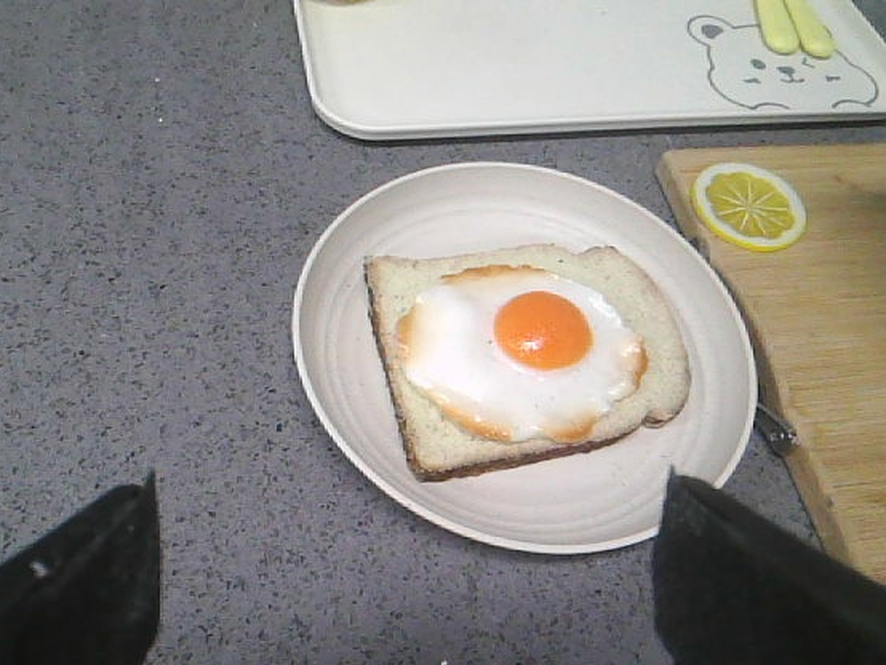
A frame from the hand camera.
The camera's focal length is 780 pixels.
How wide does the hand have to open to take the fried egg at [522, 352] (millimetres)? The width across the fried egg at [522, 352] works out to 89 mm.
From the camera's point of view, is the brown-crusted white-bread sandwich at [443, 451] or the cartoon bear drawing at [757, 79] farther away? Comparing the cartoon bear drawing at [757, 79] with the brown-crusted white-bread sandwich at [443, 451], the object at greater depth is the cartoon bear drawing.
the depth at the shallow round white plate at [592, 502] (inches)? The z-distance from the camera to the shallow round white plate at [592, 502] is 12.5 in.
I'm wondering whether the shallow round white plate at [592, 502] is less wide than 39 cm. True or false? True
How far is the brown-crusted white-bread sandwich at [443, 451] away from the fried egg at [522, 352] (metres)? The fried egg at [522, 352] lies at a distance from the brown-crusted white-bread sandwich at [443, 451] of about 0.055 m.
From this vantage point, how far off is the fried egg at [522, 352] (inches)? The camera sees the fried egg at [522, 352] at a depth of 12.8 in.
